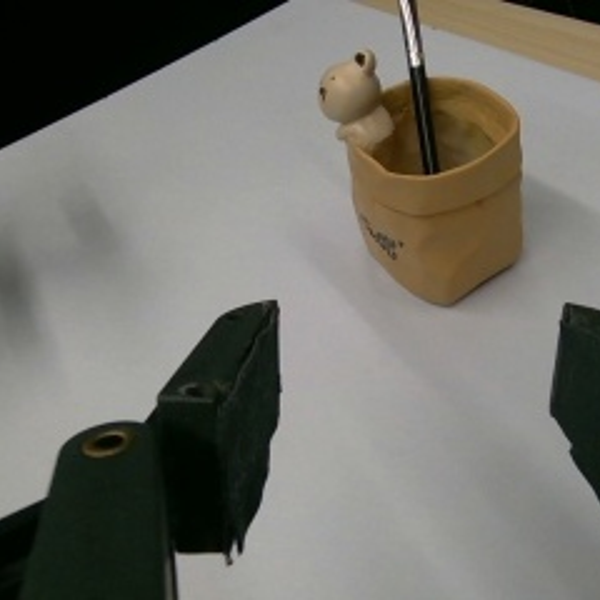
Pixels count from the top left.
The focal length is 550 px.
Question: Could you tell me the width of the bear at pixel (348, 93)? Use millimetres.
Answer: 25 mm

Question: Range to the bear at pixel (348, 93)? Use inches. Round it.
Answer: 9 in

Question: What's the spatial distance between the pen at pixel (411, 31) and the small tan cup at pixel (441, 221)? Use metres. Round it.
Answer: 0.09 m

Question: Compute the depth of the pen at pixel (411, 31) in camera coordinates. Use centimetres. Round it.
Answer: 24 cm

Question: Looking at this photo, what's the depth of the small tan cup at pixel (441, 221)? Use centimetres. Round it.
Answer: 22 cm

